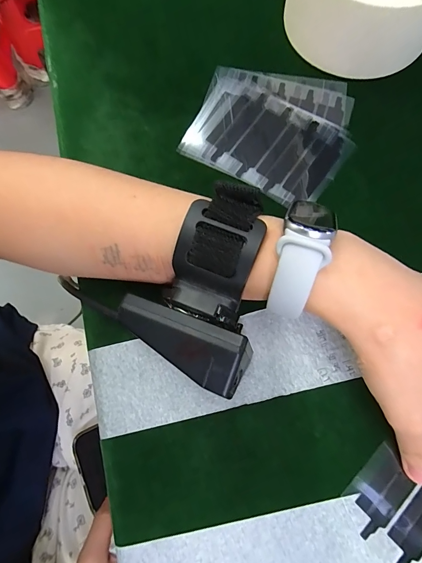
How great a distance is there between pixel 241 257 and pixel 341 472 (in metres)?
0.135

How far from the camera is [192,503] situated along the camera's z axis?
0.180m

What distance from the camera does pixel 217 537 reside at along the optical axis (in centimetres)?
17.3

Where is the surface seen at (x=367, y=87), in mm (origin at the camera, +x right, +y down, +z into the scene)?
(117, -145, 238)

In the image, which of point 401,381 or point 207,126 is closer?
point 401,381

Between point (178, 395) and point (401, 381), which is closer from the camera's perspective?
point (401, 381)

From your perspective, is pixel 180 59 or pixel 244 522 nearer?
pixel 244 522

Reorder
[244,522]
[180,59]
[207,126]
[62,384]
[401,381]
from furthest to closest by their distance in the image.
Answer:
[62,384] → [180,59] → [207,126] → [244,522] → [401,381]

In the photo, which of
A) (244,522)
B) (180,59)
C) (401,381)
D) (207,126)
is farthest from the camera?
(180,59)

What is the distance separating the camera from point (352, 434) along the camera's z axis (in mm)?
183

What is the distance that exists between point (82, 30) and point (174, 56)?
0.260 feet

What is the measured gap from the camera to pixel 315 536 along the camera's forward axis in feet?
0.562

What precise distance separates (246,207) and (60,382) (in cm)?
31.3

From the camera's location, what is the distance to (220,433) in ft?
0.614

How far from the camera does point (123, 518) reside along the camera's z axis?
179 millimetres

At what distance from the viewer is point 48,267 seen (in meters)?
0.187

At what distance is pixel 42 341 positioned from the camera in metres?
0.392

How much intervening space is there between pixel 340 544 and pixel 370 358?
108mm

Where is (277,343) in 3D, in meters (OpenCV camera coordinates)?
(0.041, 0.037, 0.195)

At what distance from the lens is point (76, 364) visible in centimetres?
36.4

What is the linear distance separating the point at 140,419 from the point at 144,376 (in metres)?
0.024

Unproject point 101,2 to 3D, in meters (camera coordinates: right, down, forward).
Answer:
(-0.095, -0.243, 0.280)

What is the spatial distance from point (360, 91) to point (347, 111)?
0.020 m
